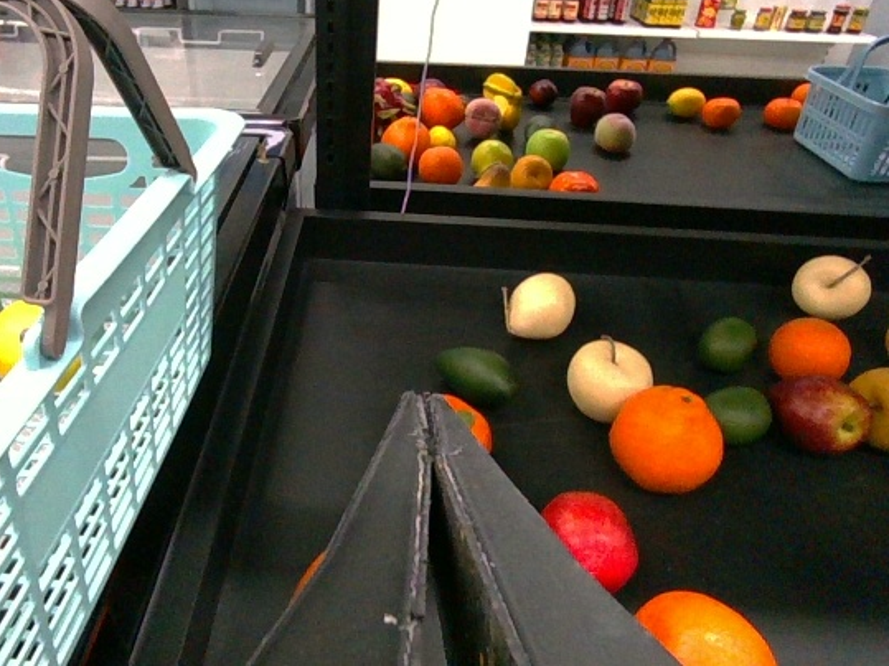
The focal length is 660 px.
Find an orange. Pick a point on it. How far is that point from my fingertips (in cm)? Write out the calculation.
Where the fingertips would meet: pixel (418, 415), depth ≈ 10.2 cm
Orange: pixel (667, 442), depth ≈ 57.2 cm
Ahead = object depth − fingertip depth = 57.2 − 10.2 = 47.0 cm
Right of the fingertips ≈ 26.0 cm
Down from the fingertips ≈ 12.3 cm
Distance = √(ahead² + right² + down²) = √(47.0² + 26.0² + 12.3²) = 55.1 cm
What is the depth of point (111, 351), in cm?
29.0
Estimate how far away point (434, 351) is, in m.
0.754
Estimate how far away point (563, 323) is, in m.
0.771
